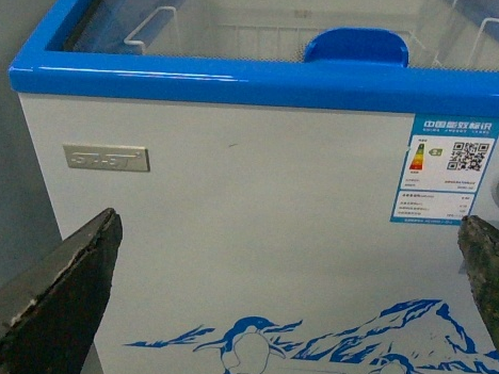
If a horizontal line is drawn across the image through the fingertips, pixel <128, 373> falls below it.
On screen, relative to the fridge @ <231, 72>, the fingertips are lower.
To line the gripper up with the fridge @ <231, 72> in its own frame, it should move 22 millimetres left and 43 millimetres down.
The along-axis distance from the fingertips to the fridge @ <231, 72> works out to 210 millimetres.
